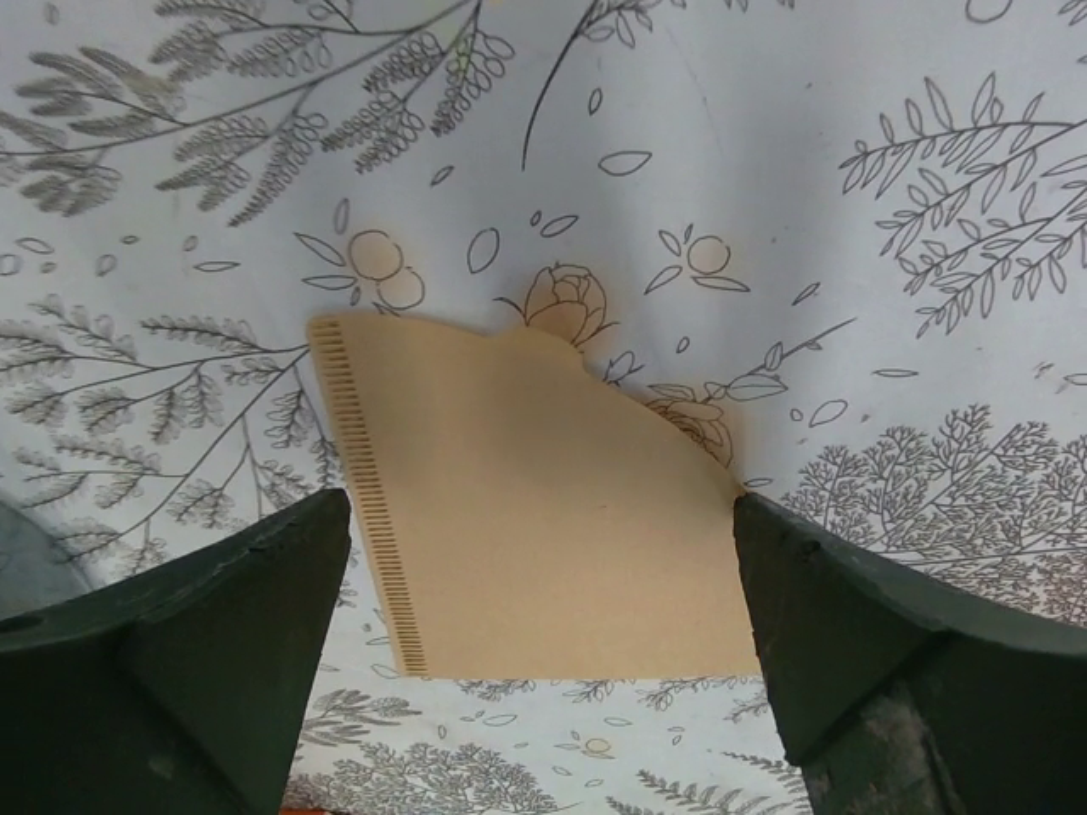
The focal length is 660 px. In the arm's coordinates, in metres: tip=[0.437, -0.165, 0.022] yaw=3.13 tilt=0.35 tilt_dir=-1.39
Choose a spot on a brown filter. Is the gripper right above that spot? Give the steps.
Brown filter: pixel (549, 527)
Spot straight below the gripper: (539, 483)
Offset right in the image: about 0.002 m
Offset up in the image: about -0.014 m
Image right, in the arm's axes = (cos(yaw), sin(yaw)) = (cos(3.13), sin(3.13)) = (-1.000, 0.012)
Image up, in the arm's axes = (-sin(yaw), cos(yaw)) = (-0.012, -1.000)
Move = offset right * image right + offset up * image up = 0.002 * (-1.000, 0.012) + (-0.014) * (-0.012, -1.000) = (-0.002, 0.014) m
Goal = tip + move = (0.437, -0.165) + (-0.002, 0.014) = (0.435, -0.151) m
Distance to move = sqrt((-0.002)^2 + 0.014^2) = 0.014 m
Lined up (within 0.02 m)? 0.014 < 0.02, so yes
